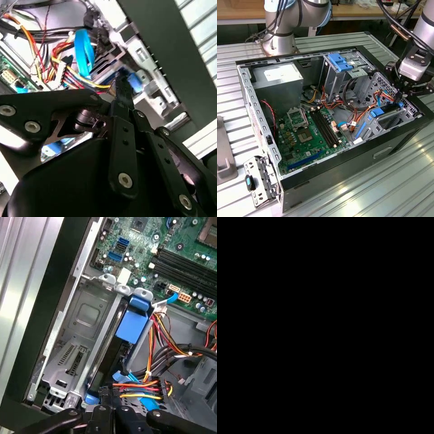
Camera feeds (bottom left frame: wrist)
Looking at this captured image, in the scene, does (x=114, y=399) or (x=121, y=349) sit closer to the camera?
(x=114, y=399)

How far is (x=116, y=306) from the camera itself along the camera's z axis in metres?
0.17

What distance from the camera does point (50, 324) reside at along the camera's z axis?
0.15 m

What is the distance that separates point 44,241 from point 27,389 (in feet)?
0.84

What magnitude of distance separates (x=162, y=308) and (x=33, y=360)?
22.4 cm

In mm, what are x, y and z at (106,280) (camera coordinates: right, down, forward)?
(-2, -40, 159)

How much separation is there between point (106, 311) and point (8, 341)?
0.668ft

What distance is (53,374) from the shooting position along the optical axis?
19.9 cm

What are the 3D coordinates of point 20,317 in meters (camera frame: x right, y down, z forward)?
(-0.169, -0.014, 0.331)

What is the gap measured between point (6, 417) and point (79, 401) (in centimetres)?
7.4

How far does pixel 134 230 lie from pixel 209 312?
0.18 metres

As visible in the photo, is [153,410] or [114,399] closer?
[153,410]

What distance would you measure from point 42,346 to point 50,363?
70mm

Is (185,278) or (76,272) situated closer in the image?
(76,272)

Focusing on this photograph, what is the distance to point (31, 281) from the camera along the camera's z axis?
319 millimetres

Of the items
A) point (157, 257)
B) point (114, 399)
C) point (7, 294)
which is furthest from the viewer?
point (7, 294)

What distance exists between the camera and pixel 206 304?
1.003 feet

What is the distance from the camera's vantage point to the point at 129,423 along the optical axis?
94mm

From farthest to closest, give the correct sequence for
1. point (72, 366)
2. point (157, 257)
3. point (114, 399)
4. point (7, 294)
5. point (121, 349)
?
1. point (7, 294)
2. point (157, 257)
3. point (72, 366)
4. point (121, 349)
5. point (114, 399)

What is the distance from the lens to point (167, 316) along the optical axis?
32.1 centimetres

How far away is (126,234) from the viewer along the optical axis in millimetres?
287

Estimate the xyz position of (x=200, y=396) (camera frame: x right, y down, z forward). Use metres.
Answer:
(0.147, 0.114, 0.295)

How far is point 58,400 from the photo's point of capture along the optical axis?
0.18 meters
